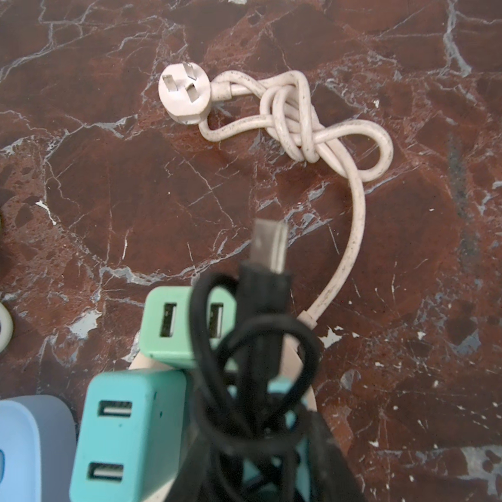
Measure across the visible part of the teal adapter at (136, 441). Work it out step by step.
Physical span ≈ 3.7 cm
Endpoints: (79, 435), (180, 446)
Span in pixels = sqrt((180 - 79)^2 + (446 - 435)^2) = 102 px
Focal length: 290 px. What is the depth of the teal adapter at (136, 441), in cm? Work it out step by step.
Depth = focal length * physical span / span in pixels = 290 * 3.7 / 102 = 10.5 cm
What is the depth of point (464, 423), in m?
0.15
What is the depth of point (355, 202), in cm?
17.9
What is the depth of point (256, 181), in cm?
20.9
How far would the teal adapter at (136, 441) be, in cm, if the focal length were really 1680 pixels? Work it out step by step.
Depth = focal length * physical span / span in pixels = 1680 * 3.7 / 102 = 60.9 cm
